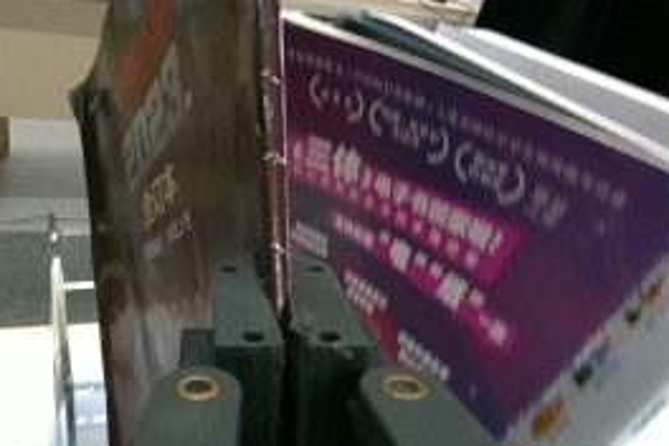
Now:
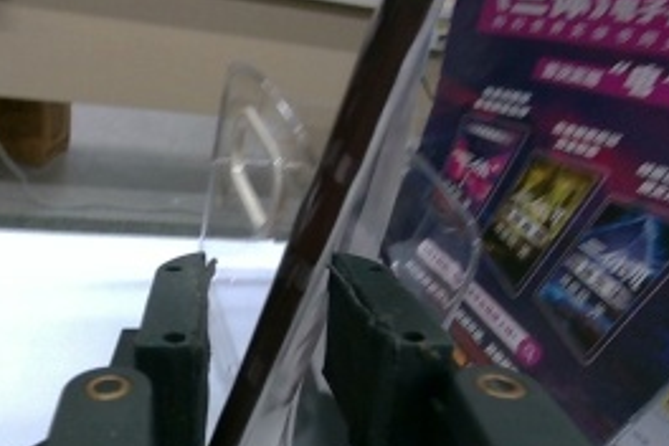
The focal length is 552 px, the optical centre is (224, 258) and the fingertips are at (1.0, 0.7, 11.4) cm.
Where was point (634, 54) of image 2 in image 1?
[393, 229]
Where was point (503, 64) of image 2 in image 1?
[305, 205]
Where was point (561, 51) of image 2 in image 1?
[344, 208]
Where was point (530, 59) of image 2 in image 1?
[324, 207]
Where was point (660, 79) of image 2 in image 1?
[411, 257]
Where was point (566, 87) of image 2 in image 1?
[351, 241]
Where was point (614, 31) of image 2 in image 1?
[378, 204]
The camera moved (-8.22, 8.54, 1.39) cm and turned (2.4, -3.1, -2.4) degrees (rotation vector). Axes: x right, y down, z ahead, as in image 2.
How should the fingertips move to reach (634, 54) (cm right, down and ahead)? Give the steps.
In image 1: (393, 229)
Lens distortion: small
Corrected for the turn = (393, 229) rotated by (-2.4, 3.1, 2.4) degrees = (427, 260)
Parallax in x = 427 − 634 = -207 px
Pixels from centre = 427 − 224 = 203 px
Depth = (focal length × move right − pixels from centre × move ahead) / parallax = (552 × (-8.22) − 203 × 1.39) / (-207) = (-4537.44 − 282.17) / (-207) = -4819.61 / (-207) = 23.3 cm
Right of the camera ≈ 17.5 cm
Down from the camera ≈ -8.7 cm
From the fingertips = (right, down, depth) − fingertips = (17.5, -8.7, 23.3) − (1.0, 0.7, 11.4) = (16.5, -9.4, 11.9) cm
Between the fingers? no
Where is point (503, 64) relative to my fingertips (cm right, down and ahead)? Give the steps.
In image 1: (305, 205)
Lens distortion: small
Corrected for the turn = (305, 205) rotated by (-2.4, 3.1, 2.4) degrees = (337, 232)
Parallax in y = 232 − 64 = 168 px
Pixels from centre = 232 − 258 = -26 px
Depth = (focal length × move down − pixels from centre × move ahead) / parallax = (552 × 8.54 − (-26) × 1.39) / 168 = (4714.08 − (-36.14)) / 168 = 4750.22 / 168 = 28.3 cm
Right of the camera ≈ 14.4 cm
Down from the camera ≈ -10.1 cm
From the fingertips = (right, down, depth) − fingertips = (14.4, -10.1, 28.3) − (1.0, 0.7, 11.4) = (13.4, -10.8, 16.9) cm
Between the fingers? no
